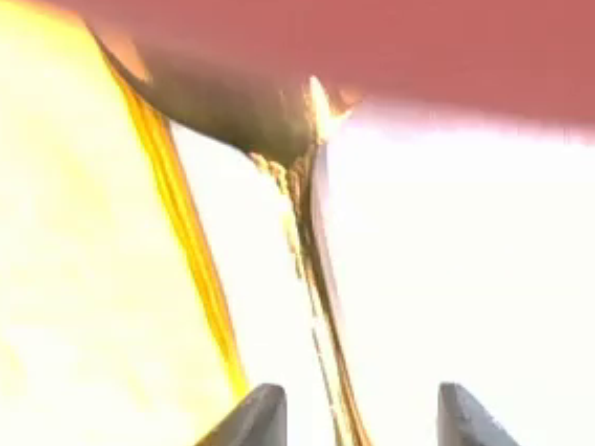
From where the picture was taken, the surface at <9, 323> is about 164mm away.
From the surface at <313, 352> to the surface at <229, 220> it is 34mm.
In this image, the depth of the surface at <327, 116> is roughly 133mm.
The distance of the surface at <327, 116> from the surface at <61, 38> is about 42mm.
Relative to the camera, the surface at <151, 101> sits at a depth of 135mm.
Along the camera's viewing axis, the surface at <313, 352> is 163mm out.
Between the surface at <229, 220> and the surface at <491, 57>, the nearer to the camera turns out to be the surface at <491, 57>.
